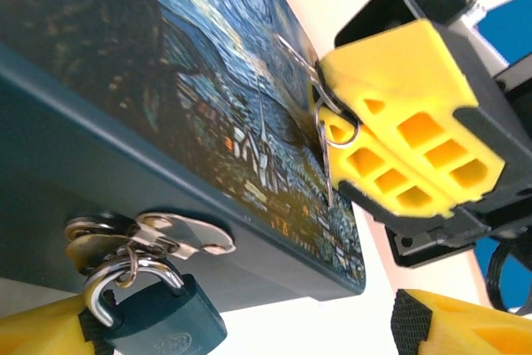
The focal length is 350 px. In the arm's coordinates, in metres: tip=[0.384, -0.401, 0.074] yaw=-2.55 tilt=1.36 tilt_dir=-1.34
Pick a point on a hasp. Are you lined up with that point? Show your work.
Hasp: at (172, 232)
Spot straight below the gripper: (253, 307)
Offset right in the image ≈ -0.040 m
Offset up in the image ≈ 0.000 m
Image right, in the arm's axes = (cos(yaw), sin(yaw)) = (cos(-2.55), sin(-2.55)) = (-0.830, -0.558)
Image up, in the arm's axes = (-sin(yaw), cos(yaw)) = (0.558, -0.830)
Move = offset right · image right + offset up · image up = -0.040 · (-0.830, -0.558) + 0.000 · (0.558, -0.830) = (0.033, 0.022) m
New position = tip + move = (0.384, -0.401) + (0.033, 0.022) = (0.417, -0.379) m
Distance to move = √(0.033² + 0.022²) = 0.040 m
Lined up (within 0.02 m)? 0.040 ≥ 0.02, so no
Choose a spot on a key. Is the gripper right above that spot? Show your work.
Key: at (328, 176)
Spot straight below the gripper: (253, 307)
Offset right in the image ≈ 0.005 m
Offset up in the image ≈ 0.038 m
Image right, in the arm's axes = (cos(yaw), sin(yaw)) = (cos(-2.55), sin(-2.55)) = (-0.830, -0.558)
Image up, in the arm's axes = (-sin(yaw), cos(yaw)) = (0.558, -0.830)
Move = offset right · image right + offset up · image up = 0.005 · (-0.830, -0.558) + 0.038 · (0.558, -0.830) = (0.017, -0.034) m
New position = tip + move = (0.384, -0.401) + (0.017, -0.034) = (0.401, -0.435) m
Distance to move = √(0.017² + (-0.034)²) = 0.038 m
Lined up (within 0.02 m)? 0.038 ≥ 0.02, so no
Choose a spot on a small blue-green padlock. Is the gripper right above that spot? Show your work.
Small blue-green padlock: at (162, 319)
Spot straight below the gripper: (253, 307)
Offset right in the image ≈ -0.022 m
Offset up in the image ≈ -0.008 m
Image right, in the arm's axes = (cos(yaw), sin(yaw)) = (cos(-2.55), sin(-2.55)) = (-0.830, -0.558)
Image up, in the arm's axes = (-sin(yaw), cos(yaw)) = (0.558, -0.830)
Move = offset right · image right + offset up · image up = -0.022 · (-0.830, -0.558) + (-0.008) · (0.558, -0.830) = (0.014, 0.019) m
New position = tip + move = (0.384, -0.401) + (0.014, 0.019) = (0.398, -0.382) m
Distance to move = √(0.014² + 0.019²) = 0.024 m
Lined up (within 0.02 m)? 0.024 ≥ 0.02, so no
